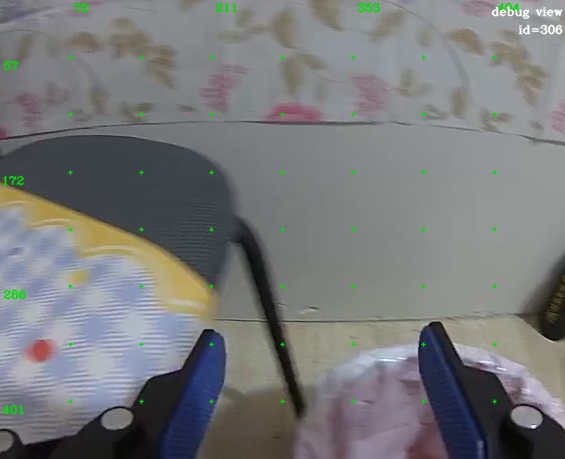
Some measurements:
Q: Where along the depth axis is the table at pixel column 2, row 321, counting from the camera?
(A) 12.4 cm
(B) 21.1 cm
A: (B)
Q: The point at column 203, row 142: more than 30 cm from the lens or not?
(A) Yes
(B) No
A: (A)
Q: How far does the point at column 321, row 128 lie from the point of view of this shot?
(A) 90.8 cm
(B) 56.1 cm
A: (B)
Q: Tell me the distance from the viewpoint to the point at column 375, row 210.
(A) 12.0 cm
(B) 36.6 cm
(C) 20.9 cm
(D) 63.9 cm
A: (D)
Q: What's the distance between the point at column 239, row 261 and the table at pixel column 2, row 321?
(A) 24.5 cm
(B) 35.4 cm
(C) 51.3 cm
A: (C)
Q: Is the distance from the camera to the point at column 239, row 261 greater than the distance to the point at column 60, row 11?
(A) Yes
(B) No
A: (A)
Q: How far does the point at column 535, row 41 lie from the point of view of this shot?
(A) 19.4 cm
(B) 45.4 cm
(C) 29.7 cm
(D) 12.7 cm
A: (B)
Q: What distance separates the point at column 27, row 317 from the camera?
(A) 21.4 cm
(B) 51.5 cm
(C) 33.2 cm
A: (A)
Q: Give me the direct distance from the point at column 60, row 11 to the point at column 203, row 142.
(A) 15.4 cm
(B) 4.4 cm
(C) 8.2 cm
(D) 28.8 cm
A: (D)
